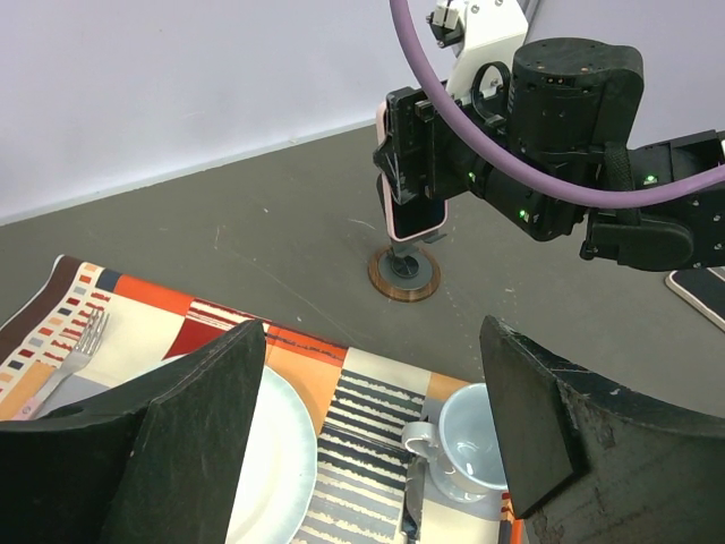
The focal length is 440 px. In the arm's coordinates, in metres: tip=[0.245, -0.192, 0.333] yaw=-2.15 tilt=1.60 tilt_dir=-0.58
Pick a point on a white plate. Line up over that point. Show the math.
White plate: pixel (278, 476)
Spot straight below the gripper: (334, 532)
Gap right in the image ≈ -0.052 m
Gap up in the image ≈ 0.037 m
Image right, in the arm's axes = (cos(yaw), sin(yaw)) = (cos(-2.15), sin(-2.15)) = (-0.547, -0.837)
Image up, in the arm's axes = (-sin(yaw), cos(yaw)) = (0.837, -0.547)
Move = gap right · image right + gap up · image up = -0.052 · (-0.547, -0.837) + 0.037 · (0.837, -0.547) = (0.059, 0.023) m
Goal = tip + move = (0.245, -0.192) + (0.059, 0.023) = (0.304, -0.169) m
Length of the move = √(0.059² + 0.023²) = 0.063 m
Already lined up (within 0.02 m)? 0.063 ≥ 0.02, so no
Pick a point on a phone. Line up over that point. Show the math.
Phone: pixel (411, 220)
Spot straight below the gripper: (334, 532)
Gap right in the image ≈ 0.066 m
Gap up in the image ≈ 0.287 m
Image right, in the arm's axes = (cos(yaw), sin(yaw)) = (cos(-2.15), sin(-2.15)) = (-0.547, -0.837)
Image up, in the arm's axes = (-sin(yaw), cos(yaw)) = (0.837, -0.547)
Move = gap right · image right + gap up · image up = 0.066 · (-0.547, -0.837) + 0.287 · (0.837, -0.547) = (0.204, -0.212) m
Goal = tip + move = (0.245, -0.192) + (0.204, -0.212) = (0.449, -0.404) m
Length of the move = √(0.204² + (-0.212)²) = 0.294 m
Already lined up (within 0.02 m)? 0.294 ≥ 0.02, so no
